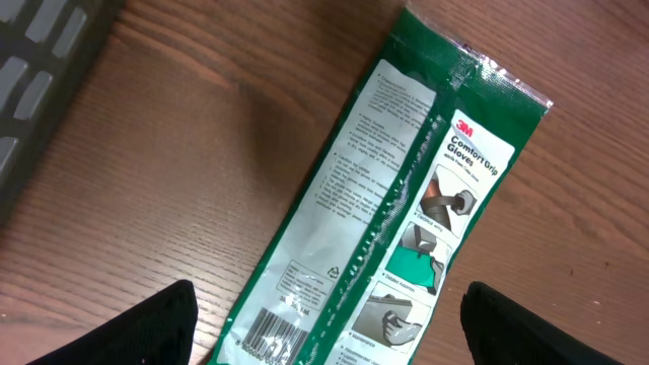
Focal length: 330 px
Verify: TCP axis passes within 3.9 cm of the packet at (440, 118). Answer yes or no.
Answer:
No.
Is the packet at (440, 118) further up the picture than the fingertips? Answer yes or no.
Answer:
Yes.
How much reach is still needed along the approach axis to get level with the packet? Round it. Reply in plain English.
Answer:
Roughly 17 cm.
